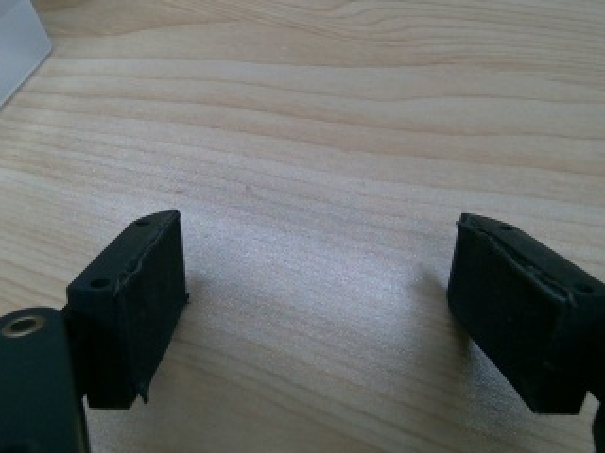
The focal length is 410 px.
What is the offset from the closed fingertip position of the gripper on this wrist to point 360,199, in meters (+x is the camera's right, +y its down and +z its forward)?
(0.013, -0.014, 0.006)

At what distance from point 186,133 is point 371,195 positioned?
6.1 centimetres

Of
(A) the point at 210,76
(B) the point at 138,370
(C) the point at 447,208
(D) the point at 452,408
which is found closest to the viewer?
(B) the point at 138,370

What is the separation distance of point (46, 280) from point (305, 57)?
110 millimetres

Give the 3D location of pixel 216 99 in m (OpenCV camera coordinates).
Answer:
(-0.029, -0.043, 0.135)

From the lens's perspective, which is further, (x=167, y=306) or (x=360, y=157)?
(x=360, y=157)

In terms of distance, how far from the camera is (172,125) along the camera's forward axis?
0.424 feet

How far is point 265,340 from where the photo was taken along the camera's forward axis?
3.88 inches

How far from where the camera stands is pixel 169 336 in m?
0.079

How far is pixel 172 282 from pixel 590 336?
7.1 centimetres

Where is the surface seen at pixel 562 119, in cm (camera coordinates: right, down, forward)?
(8.5, -3.5, 13.7)

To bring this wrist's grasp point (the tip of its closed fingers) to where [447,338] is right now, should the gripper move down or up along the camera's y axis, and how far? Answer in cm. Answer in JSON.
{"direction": "down", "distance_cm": 2.1}

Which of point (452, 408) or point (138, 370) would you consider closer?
point (138, 370)

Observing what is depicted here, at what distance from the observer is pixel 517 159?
0.129 m

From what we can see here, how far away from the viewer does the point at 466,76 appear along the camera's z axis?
145 mm

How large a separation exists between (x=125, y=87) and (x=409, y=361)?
0.402 feet

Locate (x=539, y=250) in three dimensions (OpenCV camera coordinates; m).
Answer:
(0.042, 0.004, 0.075)

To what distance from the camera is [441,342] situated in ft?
0.330

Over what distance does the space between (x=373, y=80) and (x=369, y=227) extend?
0.191ft

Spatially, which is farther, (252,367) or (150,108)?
(150,108)

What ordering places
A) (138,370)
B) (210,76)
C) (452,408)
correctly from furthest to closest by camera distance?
(210,76) → (452,408) → (138,370)

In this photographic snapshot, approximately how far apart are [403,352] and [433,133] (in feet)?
0.231

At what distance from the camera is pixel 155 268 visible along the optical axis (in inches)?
2.86

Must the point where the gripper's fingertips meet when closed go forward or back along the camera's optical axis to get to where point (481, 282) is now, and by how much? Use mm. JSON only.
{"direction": "back", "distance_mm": 32}

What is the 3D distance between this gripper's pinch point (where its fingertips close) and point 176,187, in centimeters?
4.4

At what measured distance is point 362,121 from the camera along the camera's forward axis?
5.25 inches

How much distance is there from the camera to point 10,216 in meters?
0.111
